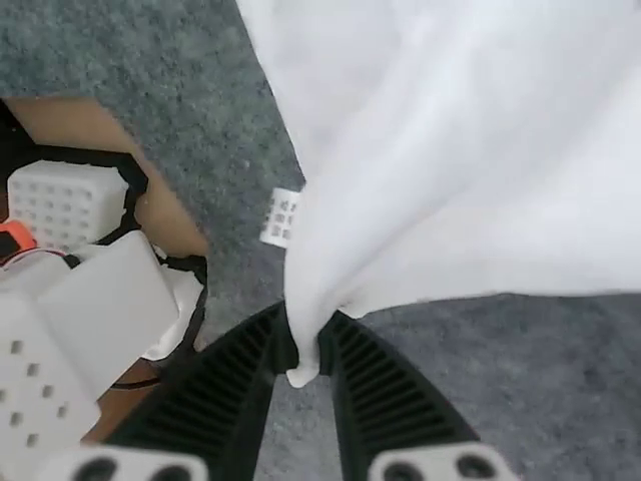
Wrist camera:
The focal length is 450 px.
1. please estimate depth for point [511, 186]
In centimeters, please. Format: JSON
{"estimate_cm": 12.2}
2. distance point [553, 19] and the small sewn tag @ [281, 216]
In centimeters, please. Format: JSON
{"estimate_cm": 10.5}
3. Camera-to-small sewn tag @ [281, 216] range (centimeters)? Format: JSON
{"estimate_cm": 17.1}
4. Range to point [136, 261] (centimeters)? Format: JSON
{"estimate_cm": 16.6}
